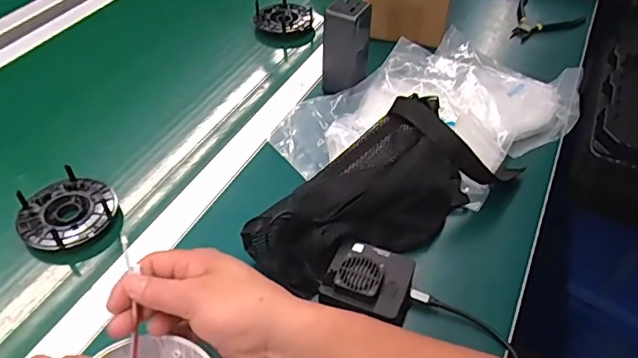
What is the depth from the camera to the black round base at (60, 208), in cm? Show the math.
Opposite edges: (17, 198), (118, 199)
Actual size parallel to the image plane ≈ 11.1 cm
Apparent size = √((118 - 17)² + (199 - 198)²) = 101 px
Focal length ≈ 530 px
Distance = focal length × actual size / apparent size = 530 × 11.1 / 101 = 58.2 cm
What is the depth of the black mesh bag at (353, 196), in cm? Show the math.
Opposite edges: (277, 283), (457, 134)
Actual size parallel to the image plane ≈ 24.9 cm
Apparent size = √((457 - 277)² + (283 - 134)²) = 234 px
Distance = focal length × actual size / apparent size = 530 × 24.9 / 234 = 56.4 cm
